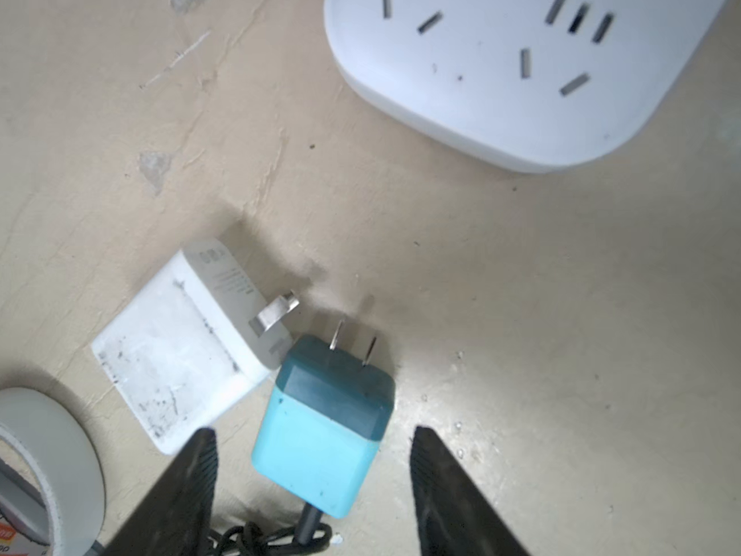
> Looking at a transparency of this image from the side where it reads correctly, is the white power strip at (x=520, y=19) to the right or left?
right
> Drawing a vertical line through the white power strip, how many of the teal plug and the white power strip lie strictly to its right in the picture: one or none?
none
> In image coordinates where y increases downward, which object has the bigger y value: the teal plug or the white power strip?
the teal plug
